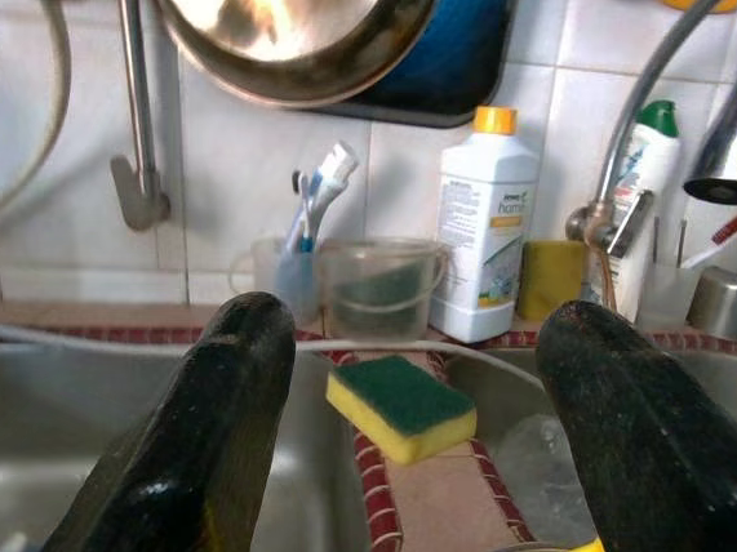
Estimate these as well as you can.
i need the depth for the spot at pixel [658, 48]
19.3 inches
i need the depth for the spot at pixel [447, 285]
20.5 inches
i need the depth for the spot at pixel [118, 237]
21.5 inches
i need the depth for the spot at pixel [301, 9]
17.0 inches
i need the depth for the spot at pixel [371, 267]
18.3 inches
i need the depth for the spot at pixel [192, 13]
17.3 inches
